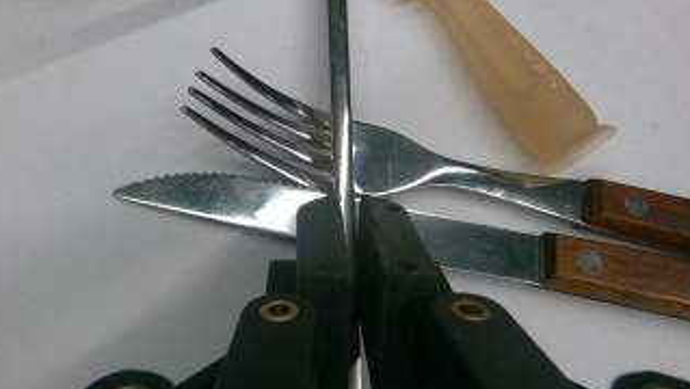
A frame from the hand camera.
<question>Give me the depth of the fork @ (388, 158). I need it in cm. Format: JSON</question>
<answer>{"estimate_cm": 12.5}</answer>
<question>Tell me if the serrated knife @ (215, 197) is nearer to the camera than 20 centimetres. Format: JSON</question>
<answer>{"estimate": true}</answer>
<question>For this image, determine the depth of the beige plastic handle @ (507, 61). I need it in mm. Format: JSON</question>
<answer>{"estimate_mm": 134}</answer>
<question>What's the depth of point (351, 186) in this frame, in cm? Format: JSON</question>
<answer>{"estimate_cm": 10.7}</answer>
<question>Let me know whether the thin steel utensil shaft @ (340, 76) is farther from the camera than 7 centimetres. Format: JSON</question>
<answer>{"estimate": true}</answer>
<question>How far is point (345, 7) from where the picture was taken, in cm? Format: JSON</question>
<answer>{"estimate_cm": 15.0}</answer>
